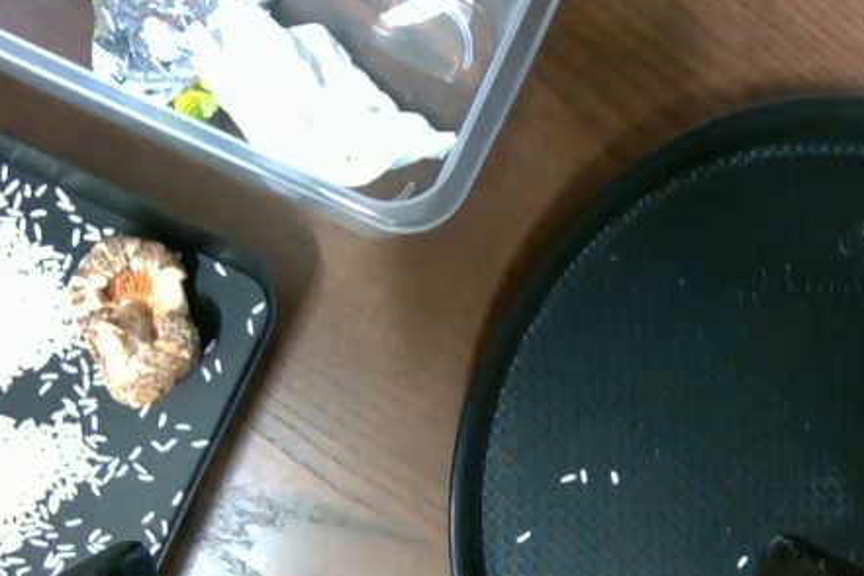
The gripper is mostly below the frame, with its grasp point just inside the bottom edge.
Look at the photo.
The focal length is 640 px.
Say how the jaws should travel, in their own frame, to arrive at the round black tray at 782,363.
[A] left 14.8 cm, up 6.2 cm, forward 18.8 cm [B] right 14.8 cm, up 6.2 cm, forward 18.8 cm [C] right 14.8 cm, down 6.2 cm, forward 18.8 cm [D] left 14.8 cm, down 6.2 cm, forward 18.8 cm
C
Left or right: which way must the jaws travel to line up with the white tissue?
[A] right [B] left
B
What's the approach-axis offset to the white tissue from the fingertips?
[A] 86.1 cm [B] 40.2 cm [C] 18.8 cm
C
